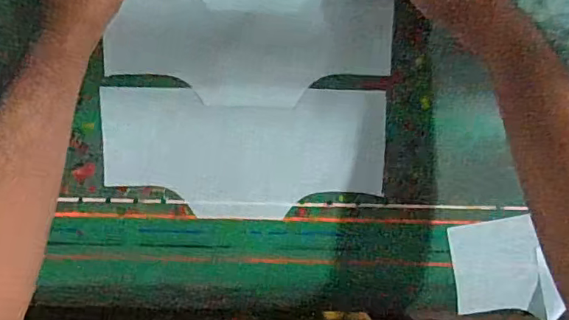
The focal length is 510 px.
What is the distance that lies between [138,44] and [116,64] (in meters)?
0.03

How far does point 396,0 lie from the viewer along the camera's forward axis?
50.4cm

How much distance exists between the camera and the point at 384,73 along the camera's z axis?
524 millimetres

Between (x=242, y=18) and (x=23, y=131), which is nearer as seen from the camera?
(x=23, y=131)

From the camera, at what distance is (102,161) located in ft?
1.78

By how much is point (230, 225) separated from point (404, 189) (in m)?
0.19

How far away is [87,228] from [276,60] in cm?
26.7

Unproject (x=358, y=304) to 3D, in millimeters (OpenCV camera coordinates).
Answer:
(81, 157, 559)

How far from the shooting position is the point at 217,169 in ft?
1.79

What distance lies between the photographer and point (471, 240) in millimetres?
543

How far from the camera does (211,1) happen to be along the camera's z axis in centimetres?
51.4

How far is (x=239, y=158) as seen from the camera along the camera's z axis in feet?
1.78

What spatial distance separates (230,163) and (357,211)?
5.71 inches

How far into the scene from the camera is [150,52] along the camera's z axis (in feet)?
1.72

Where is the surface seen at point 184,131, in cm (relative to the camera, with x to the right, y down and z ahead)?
(-10.6, -3.0, 54.2)

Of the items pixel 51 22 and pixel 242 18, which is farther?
pixel 242 18

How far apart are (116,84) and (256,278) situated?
9.92 inches

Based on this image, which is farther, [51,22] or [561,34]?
[561,34]

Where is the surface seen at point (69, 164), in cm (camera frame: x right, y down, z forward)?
(-22.6, 0.4, 53.9)

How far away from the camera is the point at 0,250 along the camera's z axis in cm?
37.5

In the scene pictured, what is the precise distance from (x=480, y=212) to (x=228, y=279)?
27.6cm
